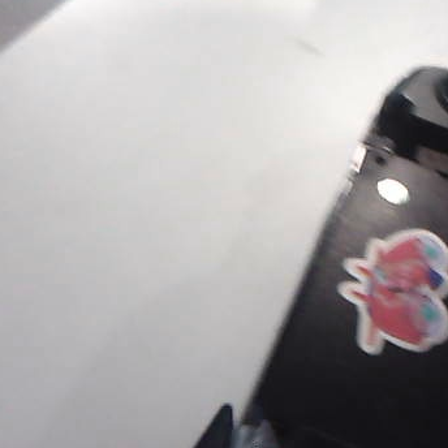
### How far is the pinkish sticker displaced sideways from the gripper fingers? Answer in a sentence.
Laterally, the pinkish sticker lies away from the gripper tips by 4.0 cm to the right.

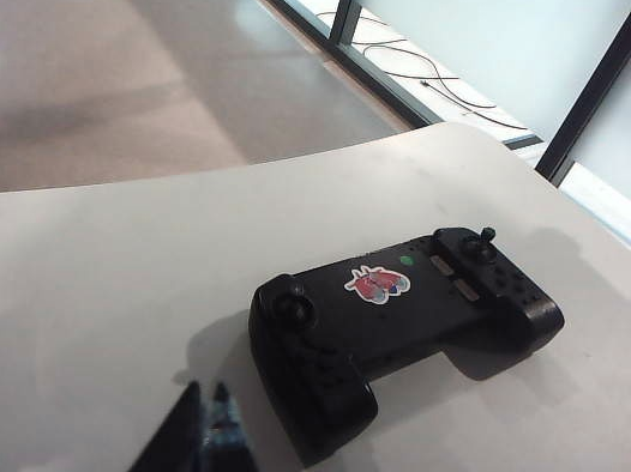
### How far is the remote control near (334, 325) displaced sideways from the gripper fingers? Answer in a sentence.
Laterally, the remote control lies away from the gripper tips by 5.6 cm to the right.

